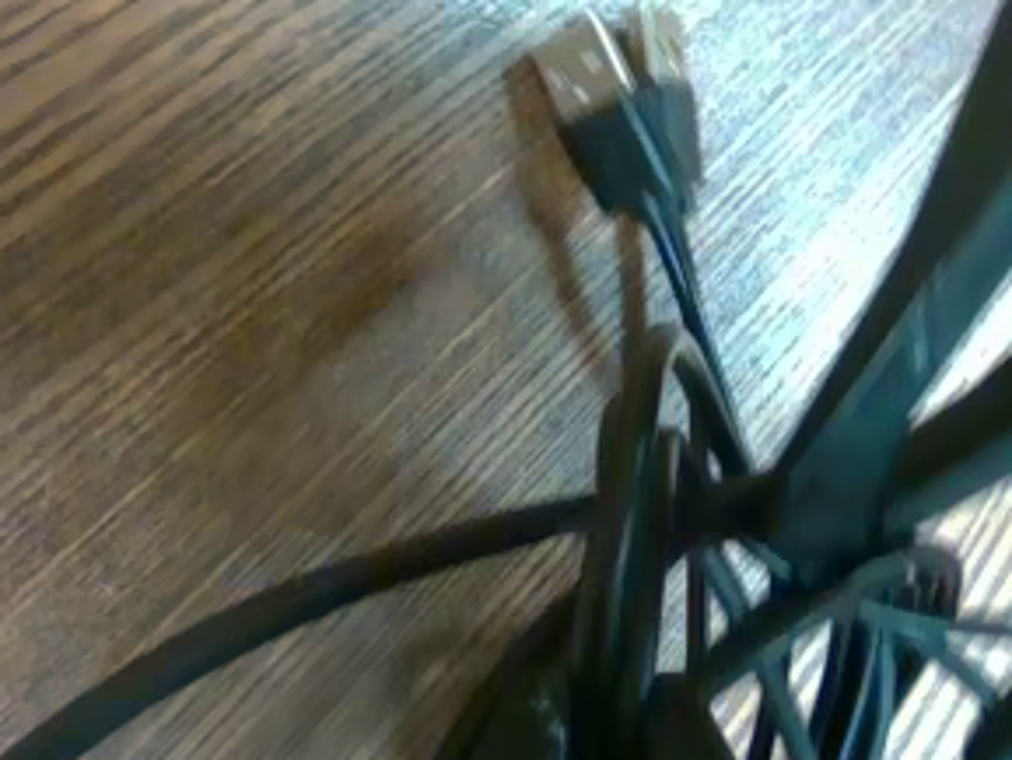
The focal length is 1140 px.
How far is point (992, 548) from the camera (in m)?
0.248
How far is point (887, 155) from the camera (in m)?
0.227
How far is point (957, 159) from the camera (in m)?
0.114
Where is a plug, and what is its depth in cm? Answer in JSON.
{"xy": [618, 78], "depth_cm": 17.3}
